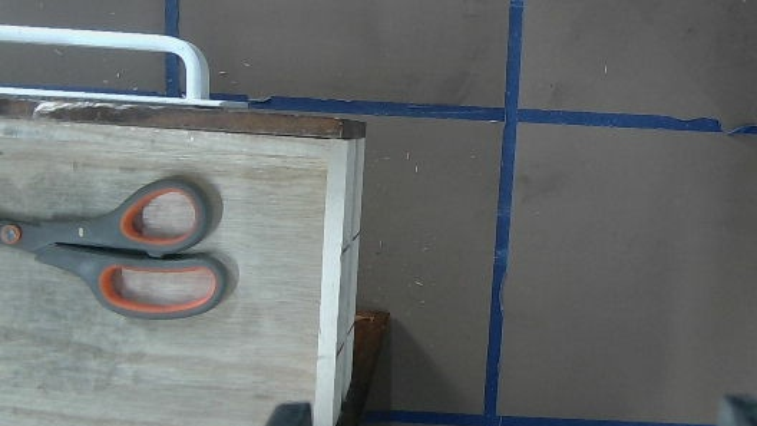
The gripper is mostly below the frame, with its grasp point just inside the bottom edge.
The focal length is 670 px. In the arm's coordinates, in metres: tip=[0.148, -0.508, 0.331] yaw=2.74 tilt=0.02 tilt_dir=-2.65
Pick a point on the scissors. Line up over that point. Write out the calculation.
Scissors: at (122, 250)
Spot straight below the gripper: (477, 212)
Offset right in the image ~ -0.198 m
Offset up in the image ~ 0.002 m
Image right, in the arm's axes = (cos(yaw), sin(yaw)) = (cos(2.74), sin(2.74)) = (-0.920, 0.391)
Image up, in the arm's axes = (-sin(yaw), cos(yaw)) = (-0.391, -0.920)
Move = offset right * image right + offset up * image up = -0.198 * (-0.920, 0.391) + 0.002 * (-0.391, -0.920) = (0.181, -0.079) m
New position = tip + move = (0.148, -0.508) + (0.181, -0.079) = (0.329, -0.587) m
Distance to move = sqrt(0.181**2 + (-0.079)**2) = 0.197 m
Lined up before the move (within 0.02 m)? 0.197 >= 0.02, so no
